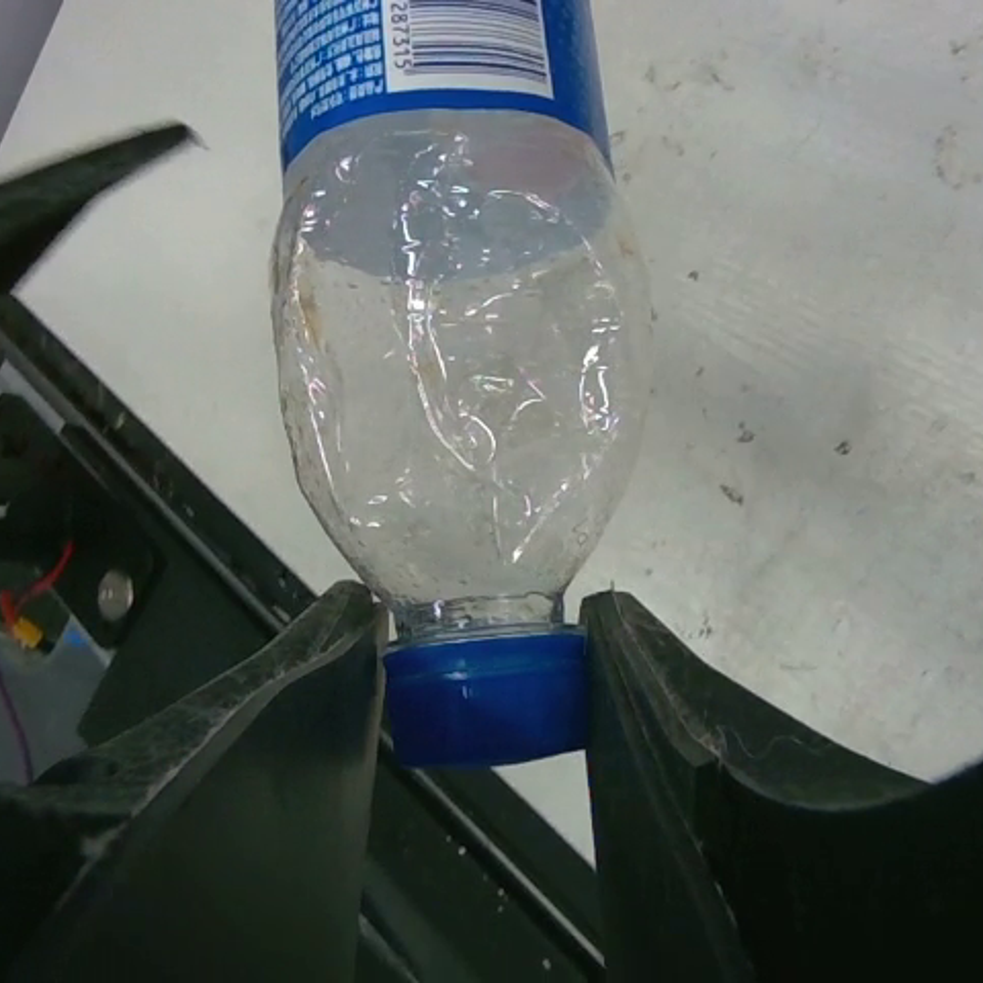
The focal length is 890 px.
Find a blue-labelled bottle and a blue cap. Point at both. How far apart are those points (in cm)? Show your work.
Blue-labelled bottle: at (459, 297), depth ≈ 12.7 cm
Blue cap: at (484, 691), depth ≈ 12.1 cm
Difference in the image plane ≈ 5.5 cm
Depth difference = 12.7 - 12.1 = 0.6 cm
Total distance = √(difference in the image plane² + depth difference²) = √(5.5² + 0.6²) = 5.5 cm
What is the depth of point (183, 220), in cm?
53.1
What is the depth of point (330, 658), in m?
0.102
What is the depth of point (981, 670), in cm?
30.0
